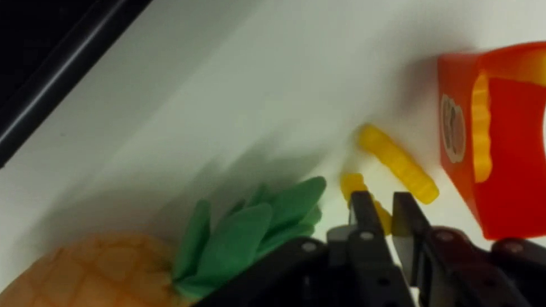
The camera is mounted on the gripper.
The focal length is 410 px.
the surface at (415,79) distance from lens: 205 millimetres
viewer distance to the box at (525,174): 166 millimetres
